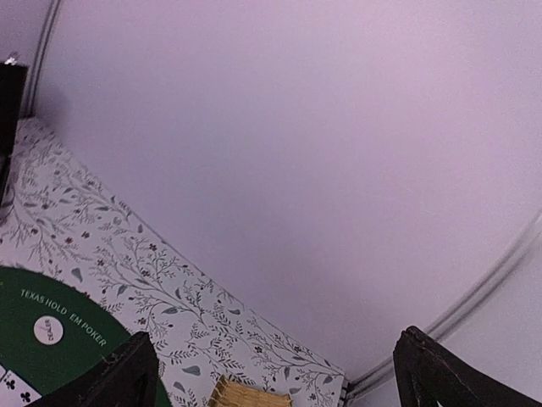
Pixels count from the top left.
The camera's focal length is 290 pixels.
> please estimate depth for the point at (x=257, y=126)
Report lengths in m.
I'd estimate 0.461 m.
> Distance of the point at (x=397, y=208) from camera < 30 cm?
Nope
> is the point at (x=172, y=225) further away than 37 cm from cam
Yep
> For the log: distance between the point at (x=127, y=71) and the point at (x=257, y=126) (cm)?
Close to 32.7 cm.
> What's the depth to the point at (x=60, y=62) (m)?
0.582 m from the camera.
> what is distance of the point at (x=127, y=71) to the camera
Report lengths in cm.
Somewhere near 51.7 cm.
